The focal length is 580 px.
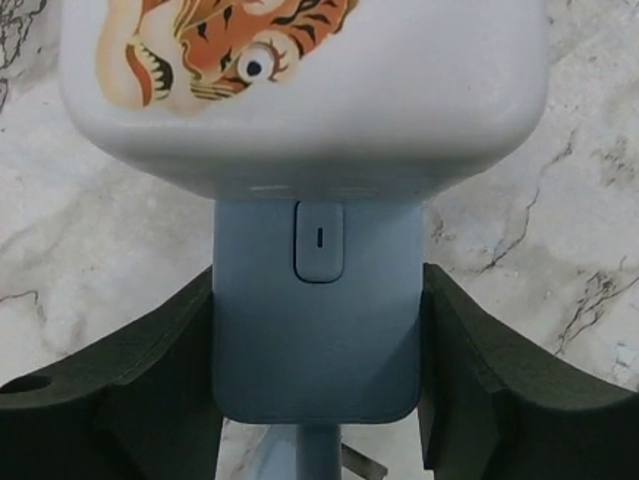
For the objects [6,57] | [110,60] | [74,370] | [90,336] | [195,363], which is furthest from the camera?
[90,336]

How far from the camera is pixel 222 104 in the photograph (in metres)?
0.063

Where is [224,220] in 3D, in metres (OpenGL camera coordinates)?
(-0.019, 0.004, -0.118)

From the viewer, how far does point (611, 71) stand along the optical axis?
0.172 metres

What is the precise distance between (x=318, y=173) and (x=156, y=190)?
0.117m

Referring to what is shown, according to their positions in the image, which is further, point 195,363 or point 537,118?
point 195,363

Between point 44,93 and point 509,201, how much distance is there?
148 mm

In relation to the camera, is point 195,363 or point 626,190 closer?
point 195,363

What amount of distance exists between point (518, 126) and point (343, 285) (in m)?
0.060

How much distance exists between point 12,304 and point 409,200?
0.473 ft

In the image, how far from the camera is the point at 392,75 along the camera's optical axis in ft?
0.204

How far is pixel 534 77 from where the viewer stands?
63 millimetres

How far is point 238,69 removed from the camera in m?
0.062

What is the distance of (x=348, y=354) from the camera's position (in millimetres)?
117

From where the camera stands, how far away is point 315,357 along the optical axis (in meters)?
0.117

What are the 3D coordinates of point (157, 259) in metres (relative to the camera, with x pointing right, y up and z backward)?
(-0.052, -0.006, -0.188)

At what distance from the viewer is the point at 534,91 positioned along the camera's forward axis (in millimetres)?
63

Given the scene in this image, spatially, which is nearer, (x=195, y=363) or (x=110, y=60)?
(x=110, y=60)

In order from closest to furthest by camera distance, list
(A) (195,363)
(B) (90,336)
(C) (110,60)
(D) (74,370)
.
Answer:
(C) (110,60) → (D) (74,370) → (A) (195,363) → (B) (90,336)

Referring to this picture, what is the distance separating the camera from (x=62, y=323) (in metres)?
0.194

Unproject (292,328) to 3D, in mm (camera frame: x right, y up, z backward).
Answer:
(-5, -17, -117)

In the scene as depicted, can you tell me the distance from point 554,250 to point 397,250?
0.310 feet

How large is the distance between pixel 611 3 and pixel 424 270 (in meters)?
0.108
